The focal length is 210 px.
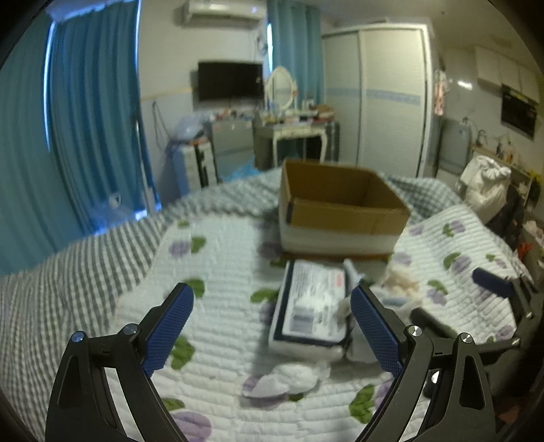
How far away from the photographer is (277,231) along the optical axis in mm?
407

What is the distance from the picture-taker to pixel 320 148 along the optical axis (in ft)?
7.676

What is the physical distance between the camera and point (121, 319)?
20.6cm

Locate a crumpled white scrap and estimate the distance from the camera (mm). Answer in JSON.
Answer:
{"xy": [289, 377], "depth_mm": 169}

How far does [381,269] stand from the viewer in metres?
0.342

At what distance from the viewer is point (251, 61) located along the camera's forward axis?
5.690 ft

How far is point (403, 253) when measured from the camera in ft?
1.223

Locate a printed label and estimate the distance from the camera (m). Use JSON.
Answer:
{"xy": [313, 306], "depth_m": 0.211}

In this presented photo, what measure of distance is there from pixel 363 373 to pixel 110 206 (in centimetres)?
165.9

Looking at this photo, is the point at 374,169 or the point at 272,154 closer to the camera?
the point at 272,154

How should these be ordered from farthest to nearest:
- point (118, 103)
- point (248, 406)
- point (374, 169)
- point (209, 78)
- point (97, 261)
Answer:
point (374, 169), point (209, 78), point (118, 103), point (97, 261), point (248, 406)

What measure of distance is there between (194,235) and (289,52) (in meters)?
2.592

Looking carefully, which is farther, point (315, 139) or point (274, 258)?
point (315, 139)

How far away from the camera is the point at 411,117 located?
160.4 centimetres

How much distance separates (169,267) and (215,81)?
1.990 metres

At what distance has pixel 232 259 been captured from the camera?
33.4 centimetres

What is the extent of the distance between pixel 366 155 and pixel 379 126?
429 mm

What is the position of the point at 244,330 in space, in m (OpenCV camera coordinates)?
(-0.031, 0.124, 0.234)

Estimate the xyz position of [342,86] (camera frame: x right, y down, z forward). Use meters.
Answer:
(0.932, -1.826, 2.124)

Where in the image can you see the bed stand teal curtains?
(85, 136)
